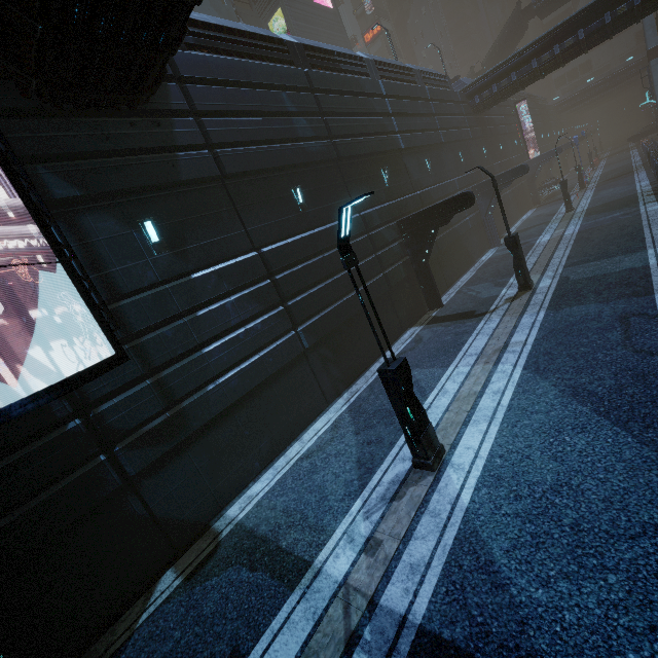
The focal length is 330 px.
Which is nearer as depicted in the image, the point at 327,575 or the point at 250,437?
the point at 327,575

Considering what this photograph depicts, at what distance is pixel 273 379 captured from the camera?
1041 cm

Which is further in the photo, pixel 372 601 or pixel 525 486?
pixel 525 486

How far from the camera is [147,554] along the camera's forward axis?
744cm

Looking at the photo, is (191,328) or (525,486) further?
(191,328)

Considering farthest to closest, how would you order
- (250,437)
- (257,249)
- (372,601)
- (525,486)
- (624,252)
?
1. (624,252)
2. (257,249)
3. (250,437)
4. (525,486)
5. (372,601)

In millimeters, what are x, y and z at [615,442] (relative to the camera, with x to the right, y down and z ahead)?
(5086, 2018, 5844)

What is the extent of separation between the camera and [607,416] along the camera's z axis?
643cm

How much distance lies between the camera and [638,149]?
153ft

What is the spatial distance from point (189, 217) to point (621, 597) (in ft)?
36.3

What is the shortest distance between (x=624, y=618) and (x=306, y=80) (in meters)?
16.8

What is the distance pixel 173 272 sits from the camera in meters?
8.69

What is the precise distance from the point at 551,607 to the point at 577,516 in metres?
1.44

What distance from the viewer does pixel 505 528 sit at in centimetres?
524

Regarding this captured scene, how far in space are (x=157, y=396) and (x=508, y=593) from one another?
7589 mm

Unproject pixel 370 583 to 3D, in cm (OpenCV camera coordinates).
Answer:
(67, 410, 530)

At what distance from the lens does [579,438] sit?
6234 millimetres

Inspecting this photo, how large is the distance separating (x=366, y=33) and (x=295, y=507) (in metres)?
70.4

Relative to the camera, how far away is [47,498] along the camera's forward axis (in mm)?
6270

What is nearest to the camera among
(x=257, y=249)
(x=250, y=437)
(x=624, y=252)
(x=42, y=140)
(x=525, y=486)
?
(x=525, y=486)

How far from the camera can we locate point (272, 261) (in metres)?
10.8

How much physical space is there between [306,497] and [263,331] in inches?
188

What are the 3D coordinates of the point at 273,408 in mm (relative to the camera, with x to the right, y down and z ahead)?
(-1716, 2486, 10266)
